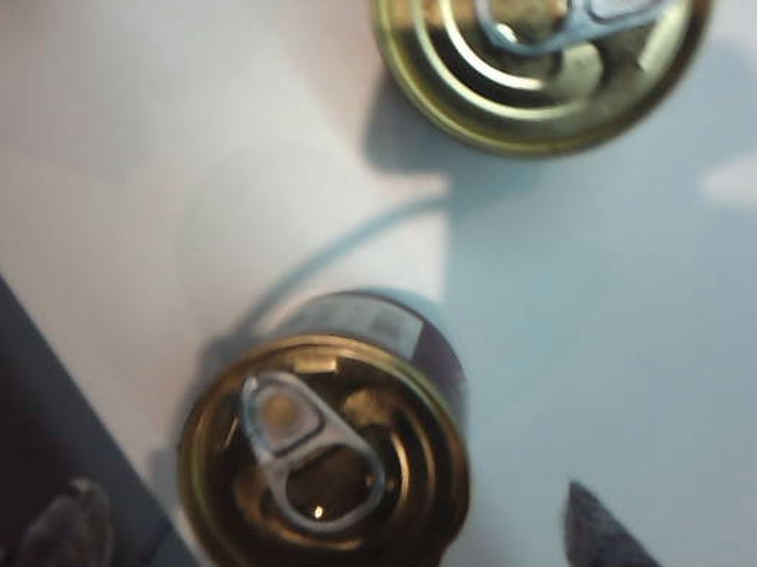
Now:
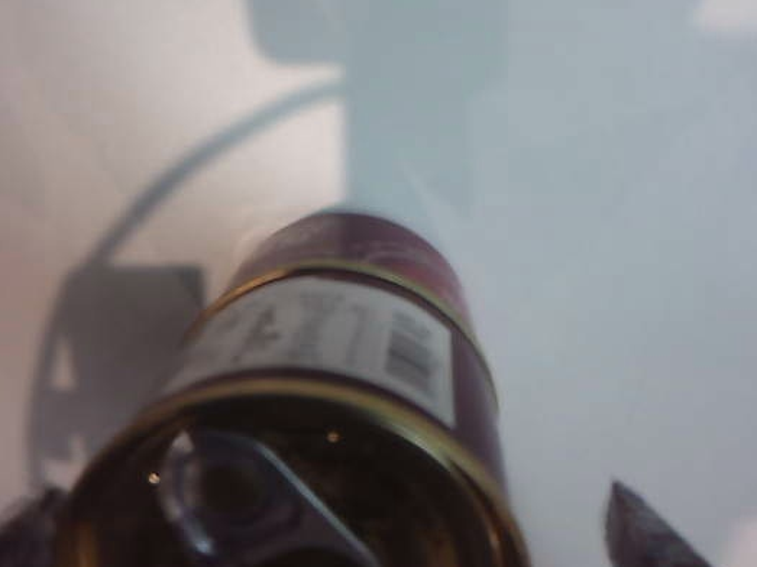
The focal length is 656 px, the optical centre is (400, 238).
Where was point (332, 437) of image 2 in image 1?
moved
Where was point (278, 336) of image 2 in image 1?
moved
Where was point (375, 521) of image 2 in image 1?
moved
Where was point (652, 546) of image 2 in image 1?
on the gripper
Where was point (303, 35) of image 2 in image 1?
out of view
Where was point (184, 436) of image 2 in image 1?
moved
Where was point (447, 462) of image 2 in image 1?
moved
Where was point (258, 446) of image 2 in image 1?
moved
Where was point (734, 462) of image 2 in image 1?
out of view
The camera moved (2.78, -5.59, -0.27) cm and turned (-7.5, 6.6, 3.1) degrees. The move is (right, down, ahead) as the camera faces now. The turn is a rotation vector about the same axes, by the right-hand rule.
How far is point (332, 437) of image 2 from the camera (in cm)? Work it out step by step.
In image 1: it moved, so can't triangulate
Estimated depth ≈ 7.5 cm
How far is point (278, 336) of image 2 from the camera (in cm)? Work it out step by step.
In image 1: it moved, so can't triangulate
Estimated depth ≈ 8.4 cm
